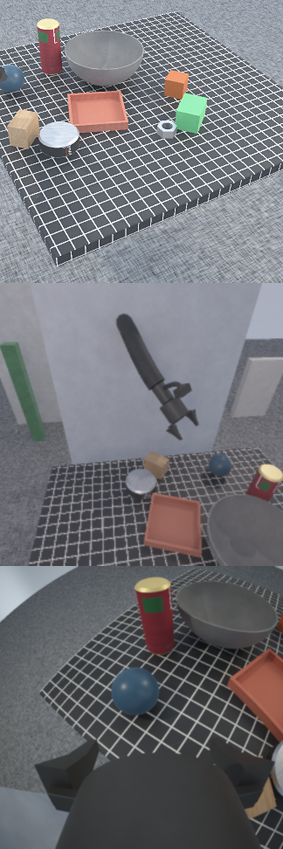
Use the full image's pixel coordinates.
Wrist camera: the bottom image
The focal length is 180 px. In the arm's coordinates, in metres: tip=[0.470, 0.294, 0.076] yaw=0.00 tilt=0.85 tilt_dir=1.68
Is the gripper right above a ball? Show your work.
Ball: at (135, 691)
Going straight down, the gripper lands at: (164, 769)
Offset right in the image ≈ -0.028 m
Offset up in the image ≈ 0.085 m
Image right, in the arm's axes = (cos(yaw), sin(yaw)) = (cos(0.00), sin(0.00)) = (1.000, 0.000)
Image up, in the arm's axes = (-sin(yaw), cos(yaw)) = (0.000, 1.000)
Move = offset right * image right + offset up * image up = -0.028 * (1.000, 0.000) + 0.085 * (0.000, 1.000) = (-0.028, 0.085) m
Goal = tip + move = (0.470, 0.294) + (-0.028, 0.085) = (0.442, 0.379) m
Length of the move = sqrt((-0.028)^2 + 0.085^2) = 0.089 m
Lined up (within 0.02 m)? 0.089 >= 0.02, so no
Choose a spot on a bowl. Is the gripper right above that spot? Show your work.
Bowl: at (225, 613)
Going straight down, the gripper lands at: (164, 769)
Offset right in the image ≈ 0.161 m
Offset up in the image ≈ 0.318 m
Image right, in the arm's axes = (cos(yaw), sin(yaw)) = (cos(0.00), sin(0.00)) = (1.000, 0.000)
Image up, in the arm's axes = (-sin(yaw), cos(yaw)) = (0.000, 1.000)
Move = offset right * image right + offset up * image up = 0.161 * (1.000, 0.000) + 0.318 * (0.000, 1.000) = (0.161, 0.318) m
Goal = tip + move = (0.470, 0.294) + (0.161, 0.318) = (0.631, 0.612) m
Length of the move = sqrt(0.161^2 + 0.318^2) = 0.356 m
Lined up (within 0.02 m)? 0.356 >= 0.02, so no
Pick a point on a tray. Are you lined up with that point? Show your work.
Tray: at (273, 692)
Going straight down, the gripper lands at: (164, 769)
Offset right in the image ≈ 0.192 m
Offset up in the image ≈ 0.105 m
Image right, in the arm's axes = (cos(yaw), sin(yaw)) = (cos(0.00), sin(0.00)) = (1.000, 0.000)
Image up, in the arm's axes = (-sin(yaw), cos(yaw)) = (0.000, 1.000)
Move = offset right * image right + offset up * image up = 0.192 * (1.000, 0.000) + 0.105 * (0.000, 1.000) = (0.192, 0.105) m
Goal = tip + move = (0.470, 0.294) + (0.192, 0.105) = (0.662, 0.399) m
Length of the move = sqrt(0.192^2 + 0.105^2) = 0.219 m
Lined up (within 0.02 m)? 0.219 >= 0.02, so no
